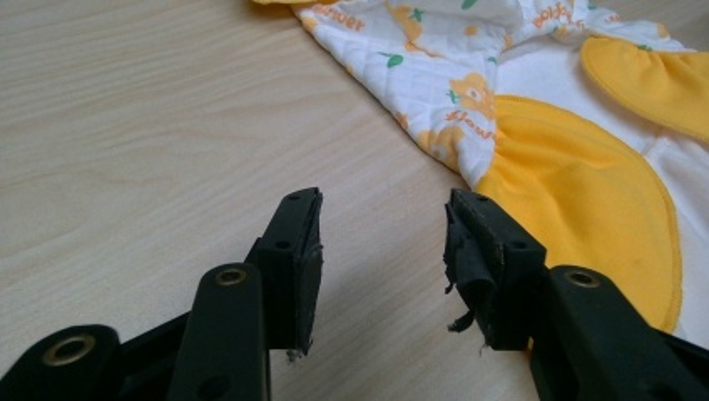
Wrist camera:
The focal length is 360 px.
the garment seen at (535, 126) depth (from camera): 17 cm
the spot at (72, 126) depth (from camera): 15 cm
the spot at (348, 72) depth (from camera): 19 cm
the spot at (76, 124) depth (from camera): 15 cm
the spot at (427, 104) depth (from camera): 17 cm
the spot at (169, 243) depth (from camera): 13 cm
